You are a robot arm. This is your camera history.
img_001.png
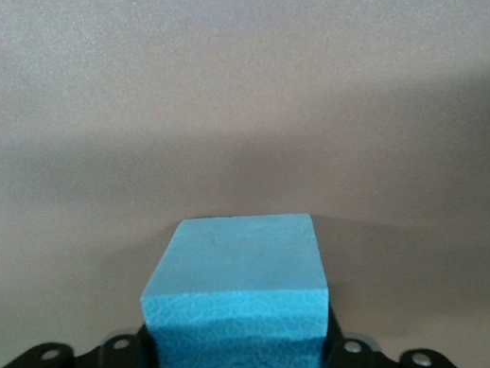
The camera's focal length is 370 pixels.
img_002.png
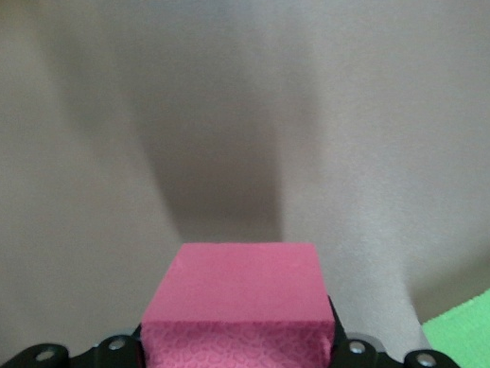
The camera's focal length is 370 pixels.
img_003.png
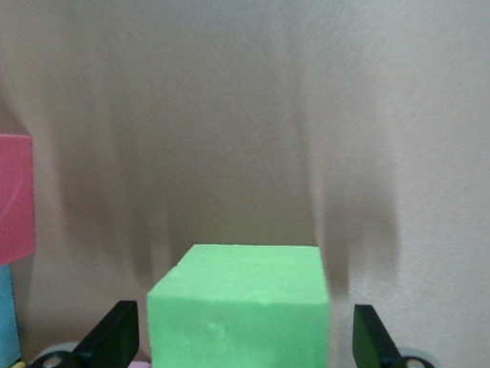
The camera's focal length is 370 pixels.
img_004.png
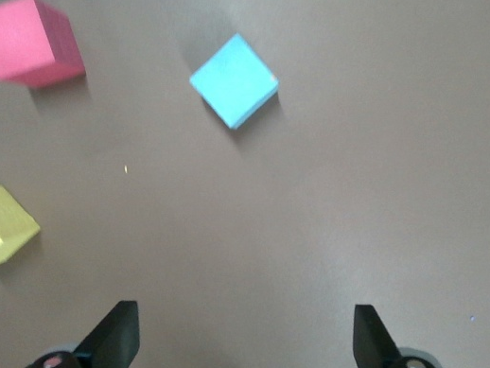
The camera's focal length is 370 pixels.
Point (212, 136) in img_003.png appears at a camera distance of 0.170 m.
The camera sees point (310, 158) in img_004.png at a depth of 0.404 m.
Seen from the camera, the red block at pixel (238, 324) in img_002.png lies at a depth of 0.109 m.
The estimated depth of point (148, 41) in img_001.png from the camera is 0.149 m.
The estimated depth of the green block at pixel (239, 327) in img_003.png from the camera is 0.113 m.
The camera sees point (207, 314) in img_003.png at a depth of 0.114 m.
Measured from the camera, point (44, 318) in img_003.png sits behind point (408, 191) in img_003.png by 0.039 m.
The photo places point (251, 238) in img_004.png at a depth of 0.419 m.
